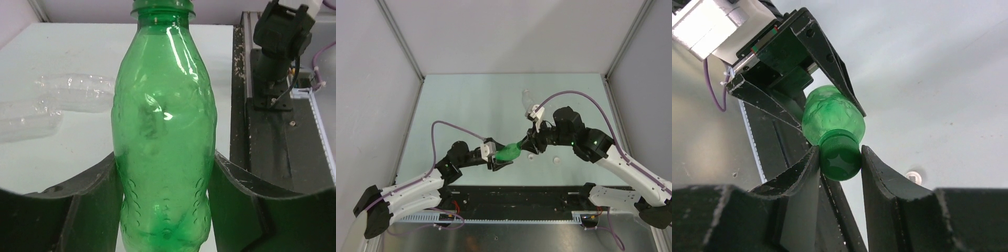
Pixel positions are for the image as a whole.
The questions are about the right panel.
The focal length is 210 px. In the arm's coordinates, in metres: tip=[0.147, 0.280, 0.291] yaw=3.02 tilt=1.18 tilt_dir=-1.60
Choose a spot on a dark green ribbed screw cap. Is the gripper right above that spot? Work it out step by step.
Dark green ribbed screw cap: at (840, 160)
Going straight down, the gripper lands at: (840, 150)
Gap right in the picture ≈ 0.003 m
Gap up in the picture ≈ -0.009 m
Picture right, in the arm's axes = (cos(yaw), sin(yaw)) = (cos(3.02), sin(3.02)) = (-0.993, 0.121)
Picture up, in the arm's axes = (-sin(yaw), cos(yaw)) = (-0.121, -0.993)
Move = gap right * picture right + gap up * picture up = 0.003 * (-0.993, 0.121) + (-0.009) * (-0.121, -0.993) = (-0.002, 0.009) m
New position = tip + move = (0.147, 0.280) + (-0.002, 0.009) = (0.145, 0.289) m
Distance to move = sqrt((-0.002)^2 + 0.009^2) = 0.009 m
Lined up (within 0.02 m)? 0.009 < 0.02, so yes
